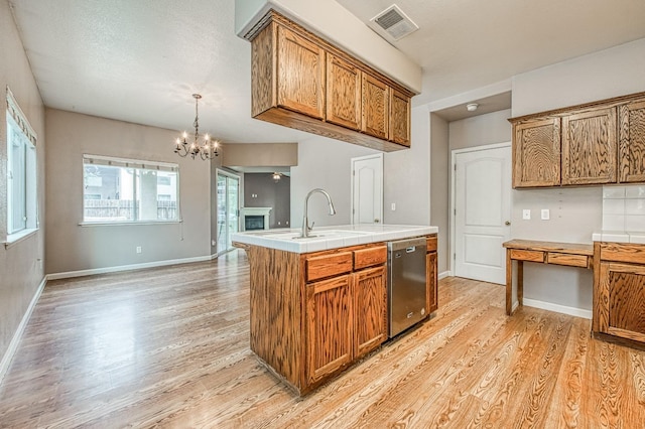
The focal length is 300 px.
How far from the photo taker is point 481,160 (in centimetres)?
440

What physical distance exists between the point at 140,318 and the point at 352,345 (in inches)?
89.9

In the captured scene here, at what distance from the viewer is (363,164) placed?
17.3 ft

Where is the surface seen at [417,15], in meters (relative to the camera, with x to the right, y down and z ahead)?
(0.78, -1.63, 2.41)

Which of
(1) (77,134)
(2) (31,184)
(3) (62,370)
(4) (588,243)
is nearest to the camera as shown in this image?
(3) (62,370)

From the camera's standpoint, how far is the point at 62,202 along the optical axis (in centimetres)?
470

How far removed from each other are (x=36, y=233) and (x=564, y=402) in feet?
17.8

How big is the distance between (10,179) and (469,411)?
4.22 meters

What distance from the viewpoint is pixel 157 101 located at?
13.9ft

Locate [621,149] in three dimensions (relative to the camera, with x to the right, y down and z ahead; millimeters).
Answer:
(2685, -584, 2652)

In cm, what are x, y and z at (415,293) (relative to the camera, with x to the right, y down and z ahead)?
(84, 71, 266)

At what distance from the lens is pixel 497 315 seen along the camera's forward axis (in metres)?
3.07

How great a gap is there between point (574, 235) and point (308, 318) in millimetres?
3031

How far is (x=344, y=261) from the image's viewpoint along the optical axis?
1994mm

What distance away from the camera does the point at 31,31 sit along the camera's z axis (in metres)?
2.62

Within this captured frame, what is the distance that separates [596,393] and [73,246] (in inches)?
255

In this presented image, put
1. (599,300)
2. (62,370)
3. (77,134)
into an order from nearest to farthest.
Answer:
(62,370) < (599,300) < (77,134)

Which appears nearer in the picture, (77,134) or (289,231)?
(289,231)

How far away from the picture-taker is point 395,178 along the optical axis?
473cm

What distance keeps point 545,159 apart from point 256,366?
336 centimetres

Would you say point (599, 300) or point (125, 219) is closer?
point (599, 300)

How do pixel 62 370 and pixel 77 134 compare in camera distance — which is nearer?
pixel 62 370

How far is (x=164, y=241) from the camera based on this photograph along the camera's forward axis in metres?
5.75
